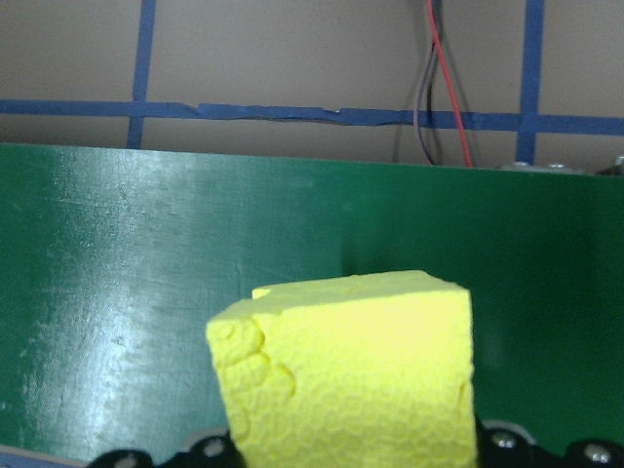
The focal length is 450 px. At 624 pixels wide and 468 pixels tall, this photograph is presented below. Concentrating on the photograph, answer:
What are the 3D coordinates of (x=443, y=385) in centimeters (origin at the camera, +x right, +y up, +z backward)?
(3.1, -3.7, -11.0)

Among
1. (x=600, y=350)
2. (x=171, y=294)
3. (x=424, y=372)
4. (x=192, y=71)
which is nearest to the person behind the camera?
(x=424, y=372)

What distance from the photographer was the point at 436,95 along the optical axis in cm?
25.9

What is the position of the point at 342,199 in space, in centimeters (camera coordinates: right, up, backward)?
(1.1, 1.5, -19.3)

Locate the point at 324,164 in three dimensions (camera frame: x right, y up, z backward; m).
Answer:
(0.004, 0.030, -0.194)

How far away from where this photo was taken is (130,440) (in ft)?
0.67

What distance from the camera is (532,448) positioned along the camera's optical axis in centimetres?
10.8

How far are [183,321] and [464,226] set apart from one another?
0.425 feet

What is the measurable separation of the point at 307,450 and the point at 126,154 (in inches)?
6.38

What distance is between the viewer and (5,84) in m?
0.31

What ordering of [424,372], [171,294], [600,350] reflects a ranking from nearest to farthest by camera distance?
[424,372], [600,350], [171,294]

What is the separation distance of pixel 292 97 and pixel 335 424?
20.9 cm

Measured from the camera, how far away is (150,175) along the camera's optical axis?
210mm

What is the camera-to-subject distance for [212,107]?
282 mm

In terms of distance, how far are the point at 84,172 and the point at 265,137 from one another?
0.342 ft

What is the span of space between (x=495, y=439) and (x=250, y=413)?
0.06 metres

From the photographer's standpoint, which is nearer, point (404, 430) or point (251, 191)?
point (404, 430)

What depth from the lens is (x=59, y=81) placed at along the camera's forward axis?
30.1 centimetres

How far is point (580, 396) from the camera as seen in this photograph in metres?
0.18

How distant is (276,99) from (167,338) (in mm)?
153

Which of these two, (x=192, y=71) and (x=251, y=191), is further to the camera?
(x=192, y=71)

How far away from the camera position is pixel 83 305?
214mm
